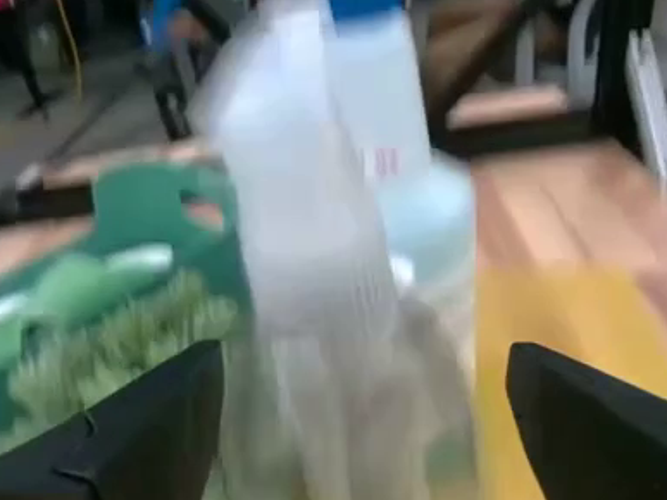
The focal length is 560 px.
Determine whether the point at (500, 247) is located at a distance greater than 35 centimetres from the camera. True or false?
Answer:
True
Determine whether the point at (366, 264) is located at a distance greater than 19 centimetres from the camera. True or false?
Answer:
False
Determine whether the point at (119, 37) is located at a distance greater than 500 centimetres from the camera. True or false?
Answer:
False
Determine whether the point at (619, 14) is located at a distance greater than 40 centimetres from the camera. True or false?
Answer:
True
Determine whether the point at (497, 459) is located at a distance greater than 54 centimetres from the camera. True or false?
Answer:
False
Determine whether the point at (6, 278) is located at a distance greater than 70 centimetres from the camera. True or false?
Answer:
False
